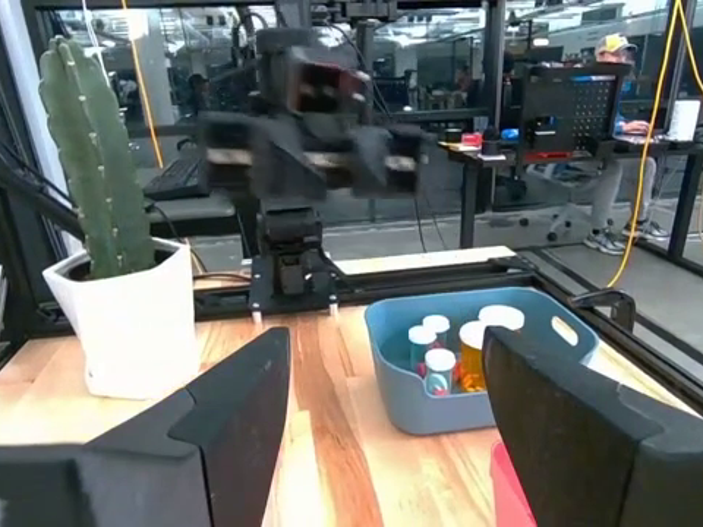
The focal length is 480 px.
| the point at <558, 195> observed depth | 142.2 in |
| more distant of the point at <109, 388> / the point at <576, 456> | the point at <109, 388> |
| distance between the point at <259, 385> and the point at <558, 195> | 154.0 in |
